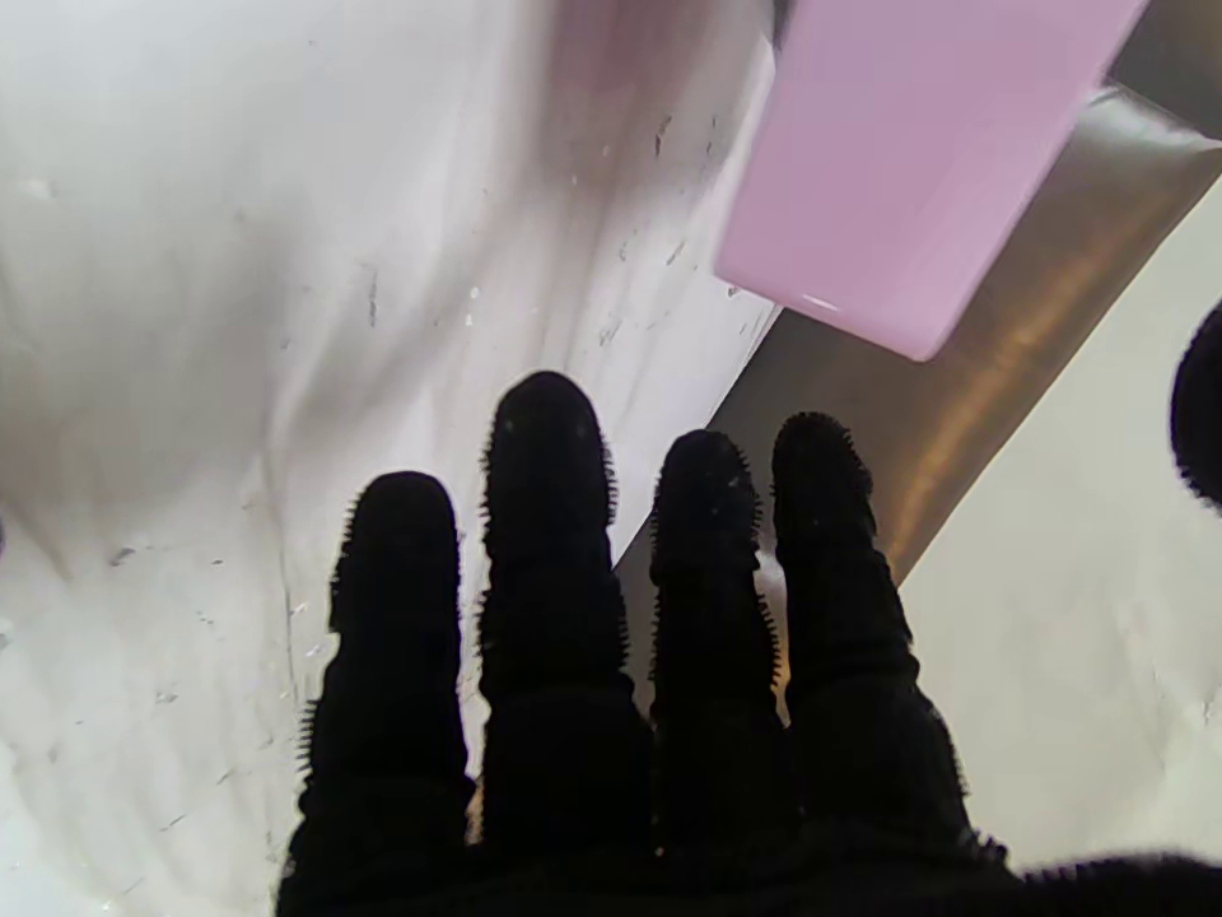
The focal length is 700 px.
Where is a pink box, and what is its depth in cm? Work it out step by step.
Position in the image: (928, 97)
Opposite edges: (777, 76), (1038, 184)
Apparent span = sqrt((1038 - 777)^2 + (184 - 76)^2) = 282 px
True span: about 6.2 cm
Distance from the camera = focal length * true span / apparent span = 700 * 6.2 / 282 = 15.4 cm
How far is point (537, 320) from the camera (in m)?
0.26
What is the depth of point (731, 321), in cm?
44.5
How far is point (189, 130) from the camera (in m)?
0.12
